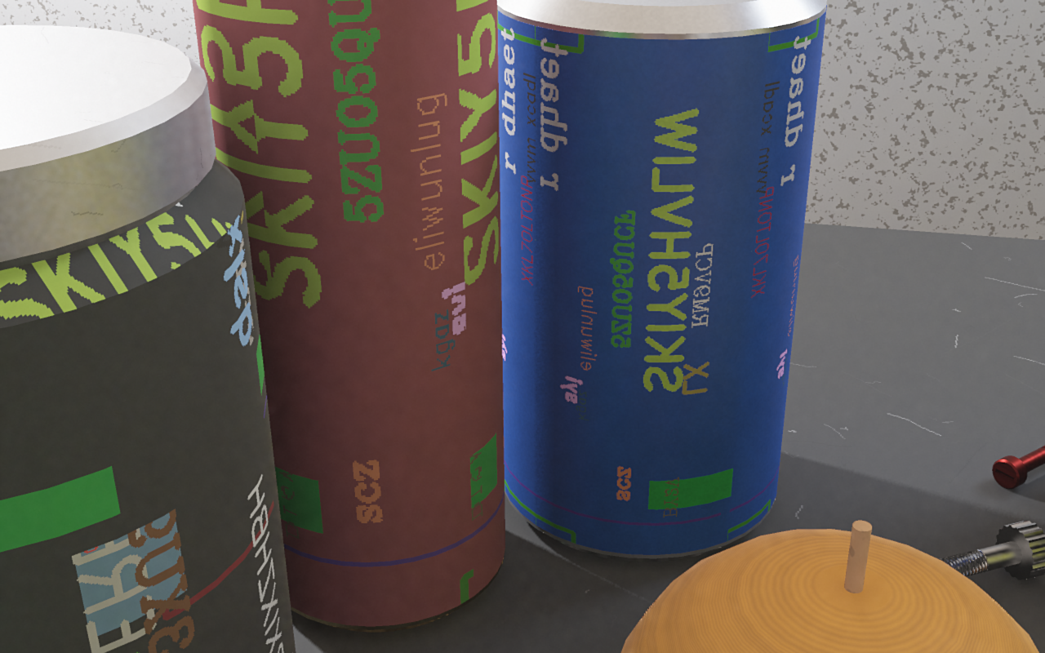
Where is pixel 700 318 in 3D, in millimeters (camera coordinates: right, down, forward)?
(35, -2, 242)

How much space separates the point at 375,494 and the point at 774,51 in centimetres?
11.0

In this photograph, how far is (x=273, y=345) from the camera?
0.223 metres

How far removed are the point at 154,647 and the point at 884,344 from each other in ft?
0.823

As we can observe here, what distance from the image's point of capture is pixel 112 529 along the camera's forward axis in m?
0.166

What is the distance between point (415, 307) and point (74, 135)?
3.11 inches

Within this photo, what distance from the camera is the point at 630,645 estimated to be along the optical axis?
0.593 feet

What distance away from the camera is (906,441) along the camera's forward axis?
0.317 meters

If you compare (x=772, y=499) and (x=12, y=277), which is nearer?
(x=12, y=277)

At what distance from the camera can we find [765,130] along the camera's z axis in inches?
9.03

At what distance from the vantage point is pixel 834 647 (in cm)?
15.8

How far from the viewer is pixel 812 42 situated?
0.232m

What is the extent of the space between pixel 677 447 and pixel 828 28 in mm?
396

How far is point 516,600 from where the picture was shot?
0.855ft

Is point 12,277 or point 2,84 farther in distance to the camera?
point 2,84

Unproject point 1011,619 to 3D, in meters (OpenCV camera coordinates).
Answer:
(0.069, 0.041, 0.173)

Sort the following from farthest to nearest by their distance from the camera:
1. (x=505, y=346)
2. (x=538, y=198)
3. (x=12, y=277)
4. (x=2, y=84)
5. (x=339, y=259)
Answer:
(x=505, y=346), (x=538, y=198), (x=339, y=259), (x=2, y=84), (x=12, y=277)

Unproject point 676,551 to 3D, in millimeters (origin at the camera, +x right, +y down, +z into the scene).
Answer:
(33, 49, 266)

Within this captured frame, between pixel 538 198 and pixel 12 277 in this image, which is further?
pixel 538 198

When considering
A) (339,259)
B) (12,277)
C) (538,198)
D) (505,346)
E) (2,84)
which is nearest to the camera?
(12,277)

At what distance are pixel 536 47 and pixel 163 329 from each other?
0.097 m

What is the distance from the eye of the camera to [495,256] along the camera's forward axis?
231 mm
